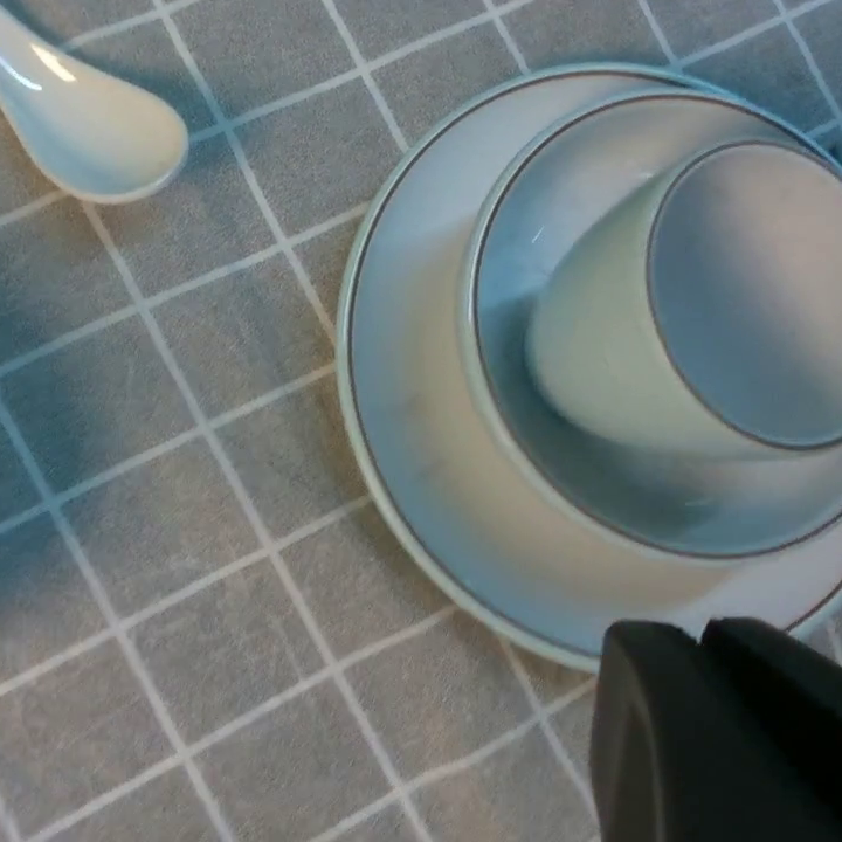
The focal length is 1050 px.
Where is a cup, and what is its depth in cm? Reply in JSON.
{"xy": [718, 325], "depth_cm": 23.4}
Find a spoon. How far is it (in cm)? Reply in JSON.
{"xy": [104, 136], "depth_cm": 28.4}
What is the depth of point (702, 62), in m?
0.342
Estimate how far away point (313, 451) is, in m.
0.301
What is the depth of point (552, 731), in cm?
30.4
